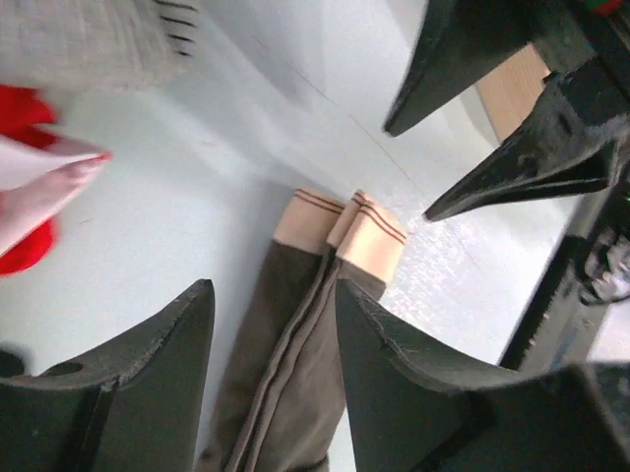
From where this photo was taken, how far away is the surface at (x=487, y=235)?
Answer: 377 millimeters
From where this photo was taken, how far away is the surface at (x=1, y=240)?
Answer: 137 millimeters
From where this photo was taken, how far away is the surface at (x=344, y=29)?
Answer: 259 millimeters
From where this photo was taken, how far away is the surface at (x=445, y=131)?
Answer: 327 millimeters
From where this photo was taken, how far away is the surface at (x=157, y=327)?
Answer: 96 millimeters
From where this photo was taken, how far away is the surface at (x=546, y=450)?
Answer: 41 millimeters
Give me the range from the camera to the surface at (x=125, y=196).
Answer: 194 millimeters
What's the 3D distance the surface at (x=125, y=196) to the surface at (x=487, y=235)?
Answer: 300 millimeters
